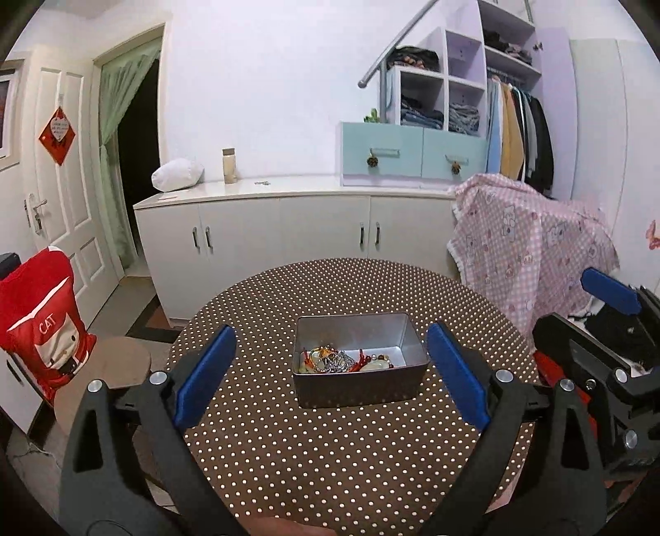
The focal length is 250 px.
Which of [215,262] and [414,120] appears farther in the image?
[215,262]

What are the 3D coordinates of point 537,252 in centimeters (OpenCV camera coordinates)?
(67.5, -0.9, 63.6)

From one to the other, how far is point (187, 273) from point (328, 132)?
3.514 ft

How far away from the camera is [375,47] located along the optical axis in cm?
109.9

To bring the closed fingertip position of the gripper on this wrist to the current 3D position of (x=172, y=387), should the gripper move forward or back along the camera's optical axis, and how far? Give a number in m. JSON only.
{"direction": "back", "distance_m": 0.064}

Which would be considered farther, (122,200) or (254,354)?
(122,200)

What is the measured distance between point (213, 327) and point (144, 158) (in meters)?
2.06

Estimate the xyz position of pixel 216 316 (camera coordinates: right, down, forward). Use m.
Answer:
(-0.197, 0.106, 0.397)

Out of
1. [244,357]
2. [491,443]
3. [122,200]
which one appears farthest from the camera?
[122,200]

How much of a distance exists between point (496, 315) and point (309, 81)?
1413 mm

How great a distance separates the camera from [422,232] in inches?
43.54

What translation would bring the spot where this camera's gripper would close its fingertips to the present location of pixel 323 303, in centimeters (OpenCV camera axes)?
(-1.4, 5.0, 31.4)

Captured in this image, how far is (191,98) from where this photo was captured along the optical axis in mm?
1166

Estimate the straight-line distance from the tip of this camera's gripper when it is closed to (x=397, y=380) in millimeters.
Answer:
159

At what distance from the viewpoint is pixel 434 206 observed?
1.06 metres

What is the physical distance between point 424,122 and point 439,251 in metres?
0.61

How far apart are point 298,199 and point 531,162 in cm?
121.4

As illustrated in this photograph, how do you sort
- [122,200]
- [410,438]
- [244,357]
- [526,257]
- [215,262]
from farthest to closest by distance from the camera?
1. [122,200]
2. [215,262]
3. [526,257]
4. [244,357]
5. [410,438]

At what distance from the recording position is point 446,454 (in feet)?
0.61

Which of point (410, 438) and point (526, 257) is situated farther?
point (526, 257)

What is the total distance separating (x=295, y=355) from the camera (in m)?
0.27

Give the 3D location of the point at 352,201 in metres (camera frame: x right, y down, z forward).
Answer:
(0.085, -0.219, 1.036)

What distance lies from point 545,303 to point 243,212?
4.281ft

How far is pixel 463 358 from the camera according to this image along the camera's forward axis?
3.20 inches

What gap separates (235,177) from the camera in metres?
1.30

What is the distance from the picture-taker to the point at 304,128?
4.293 ft

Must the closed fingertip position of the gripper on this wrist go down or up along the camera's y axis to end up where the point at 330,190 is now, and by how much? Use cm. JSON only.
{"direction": "up", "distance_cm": 30.0}
